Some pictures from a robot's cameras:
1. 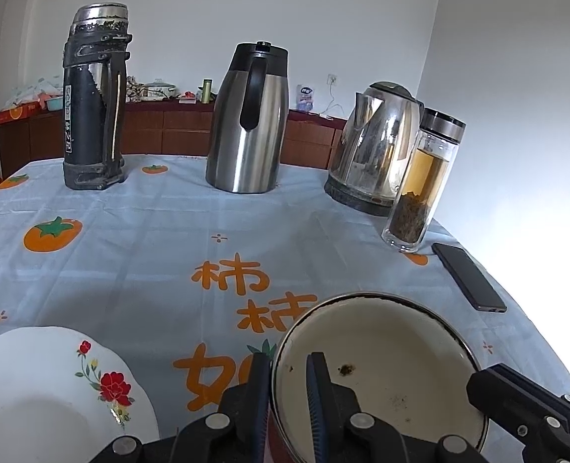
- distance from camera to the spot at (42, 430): 121 mm
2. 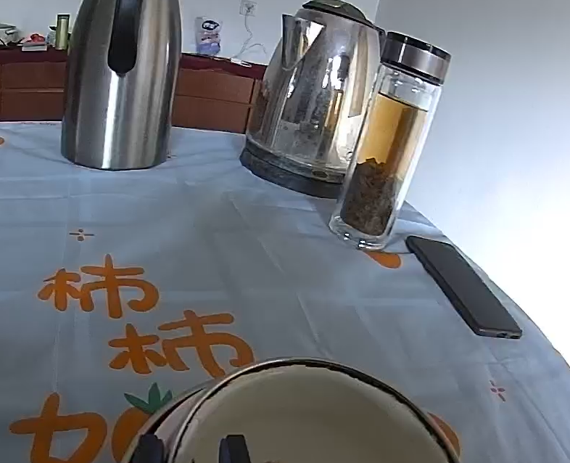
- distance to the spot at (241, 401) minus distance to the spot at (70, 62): -305 mm
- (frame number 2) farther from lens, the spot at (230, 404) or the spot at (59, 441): the spot at (59, 441)
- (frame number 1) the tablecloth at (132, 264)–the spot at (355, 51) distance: 2592 mm
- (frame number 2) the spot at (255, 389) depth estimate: 145 mm
